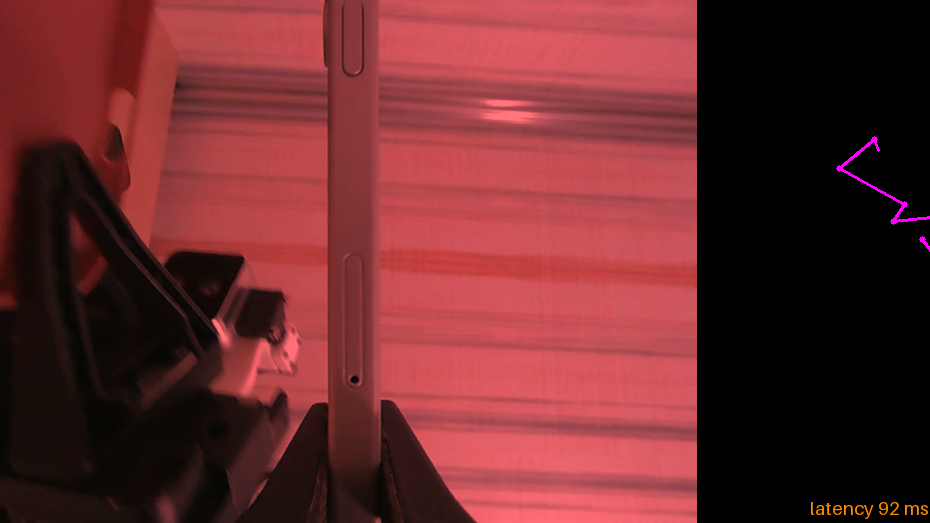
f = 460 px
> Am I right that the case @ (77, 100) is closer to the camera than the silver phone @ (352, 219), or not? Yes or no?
No.
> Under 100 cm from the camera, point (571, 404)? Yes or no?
Yes.
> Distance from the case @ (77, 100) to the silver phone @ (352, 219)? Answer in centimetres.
~8.7 cm.
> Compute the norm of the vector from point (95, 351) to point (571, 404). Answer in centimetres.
~67.5 cm.
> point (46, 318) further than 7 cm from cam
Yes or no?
Yes.
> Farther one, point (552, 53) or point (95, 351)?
Point (552, 53).
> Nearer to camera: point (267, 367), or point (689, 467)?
Point (267, 367).
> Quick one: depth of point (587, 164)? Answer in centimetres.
~73.7 cm.
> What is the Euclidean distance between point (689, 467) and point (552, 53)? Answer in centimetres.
~60.4 cm.
